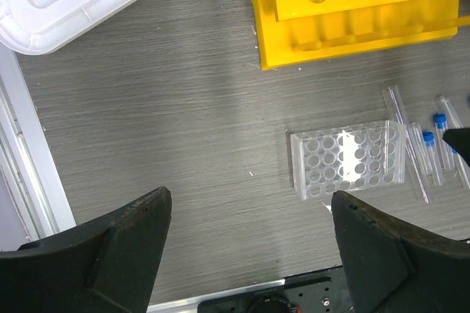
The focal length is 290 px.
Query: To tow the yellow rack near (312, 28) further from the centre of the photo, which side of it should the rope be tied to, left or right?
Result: Right
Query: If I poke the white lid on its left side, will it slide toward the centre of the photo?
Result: Yes
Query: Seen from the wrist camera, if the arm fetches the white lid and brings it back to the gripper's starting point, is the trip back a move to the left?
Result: No
